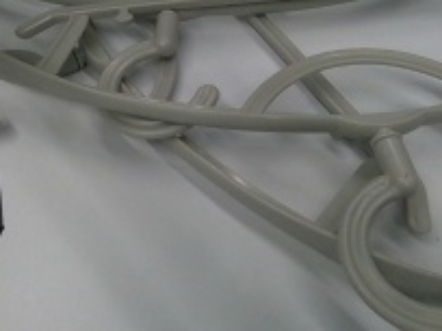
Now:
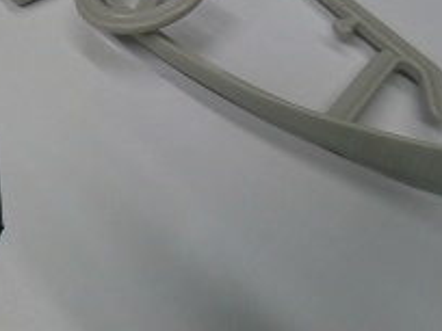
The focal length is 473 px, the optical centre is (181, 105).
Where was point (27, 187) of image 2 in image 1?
[46, 271]
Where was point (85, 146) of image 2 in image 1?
[100, 234]
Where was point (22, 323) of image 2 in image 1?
out of view
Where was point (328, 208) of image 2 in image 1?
[314, 311]
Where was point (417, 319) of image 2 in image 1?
out of view
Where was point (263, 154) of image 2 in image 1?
[259, 254]
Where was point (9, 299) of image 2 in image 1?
out of view
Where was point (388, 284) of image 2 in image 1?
out of view
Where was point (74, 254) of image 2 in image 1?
out of view
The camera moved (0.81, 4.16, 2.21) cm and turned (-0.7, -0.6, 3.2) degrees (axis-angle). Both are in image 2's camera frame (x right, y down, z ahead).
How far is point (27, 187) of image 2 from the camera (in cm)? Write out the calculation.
Match in image 1: (46, 271)
Lens distortion: small
With the camera's turn undone = (46, 271) rotated by (0.7, 0.6, -3.2) degrees = (61, 271)
Disparity in y = 271 - 187 = 84 px
Pixels from centre = 271 - 105 = 166 px
Depth = (focal length · move down - pixels from centre · move ahead) / disparity = (473 · 4.16 - 166 · 2.21) / 84 = (1967.68 - 366.86) / 84 = 1600.82 / 84 = 19.1 cm
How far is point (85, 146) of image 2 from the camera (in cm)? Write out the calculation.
Match in image 1: (100, 234)
Lens distortion: small
With the camera's turn undone = (100, 234) rotated by (0.7, 0.6, -3.2) degrees = (112, 232)
Disparity in y = 232 - 146 = 86 px
Pixels from centre = 232 - 105 = 127 px
Depth = (focal length · move down - pixels from centre · move ahead) / disparity = (473 · 4.16 - 127 · 2.21) / 86 = (1967.68 - 280.67) / 86 = 1687.01 / 86 = 19.6 cm
